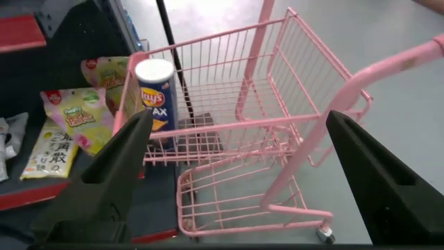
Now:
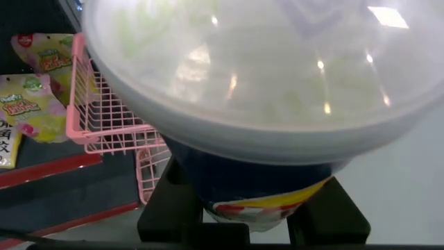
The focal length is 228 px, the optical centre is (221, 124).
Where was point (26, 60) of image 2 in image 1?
[90, 80]
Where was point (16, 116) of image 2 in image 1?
[75, 127]
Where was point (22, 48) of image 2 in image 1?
[88, 70]
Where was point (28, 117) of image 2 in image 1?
[84, 129]
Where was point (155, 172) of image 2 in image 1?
[195, 198]
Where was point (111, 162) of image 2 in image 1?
[153, 186]
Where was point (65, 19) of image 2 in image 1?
[124, 44]
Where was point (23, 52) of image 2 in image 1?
[89, 74]
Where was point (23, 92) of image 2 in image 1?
[82, 104]
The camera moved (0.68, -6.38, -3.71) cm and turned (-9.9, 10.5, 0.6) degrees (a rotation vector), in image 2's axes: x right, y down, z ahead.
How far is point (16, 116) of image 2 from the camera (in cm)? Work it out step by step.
In image 1: (75, 127)
Lens distortion: small
Without the rotation = (75, 127) rotated by (9.9, -10.5, -0.6) degrees = (5, 87)
Parallax in y = 87 − 116 = -29 px
Pixels from centre = 87 − 124 = -37 px
Depth = (focal length × move down − pixels from centre × move ahead) / parallax = (228 × (-6.38) − (-37) × (-3.71)) / (-29) = (-1454.64 − 137.27) / (-29) = -1591.91 / (-29) = 54.9 cm
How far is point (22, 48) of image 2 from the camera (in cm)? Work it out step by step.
In image 1: (88, 70)
Lens distortion: small
Without the rotation = (88, 70) rotated by (9.9, -10.5, -0.6) degrees = (12, 16)
Parallax in y = 16 − 48 = -32 px
Pixels from centre = 16 − 124 = -108 px
Depth = (focal length × move down − pixels from centre × move ahead) / parallax = (228 × (-6.38) − (-108) × (-3.71)) / (-32) = (-1454.64 − 400.68) / (-32) = -1855.32 / (-32) = 58.0 cm
